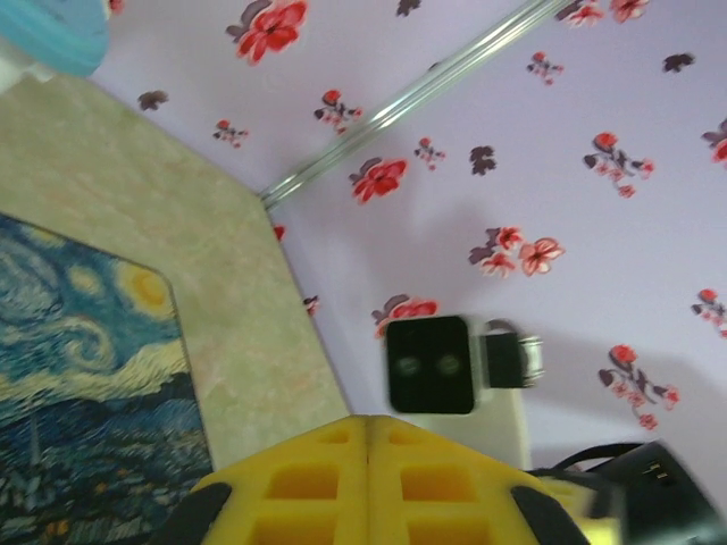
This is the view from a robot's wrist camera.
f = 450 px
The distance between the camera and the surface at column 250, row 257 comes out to 69.1 cm.
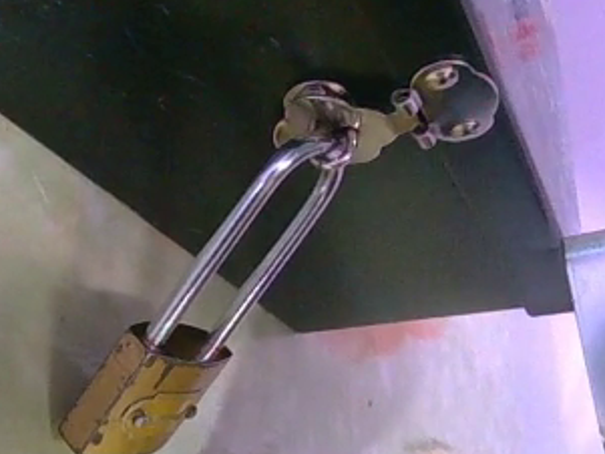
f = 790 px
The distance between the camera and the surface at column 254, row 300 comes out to 15.7 cm.
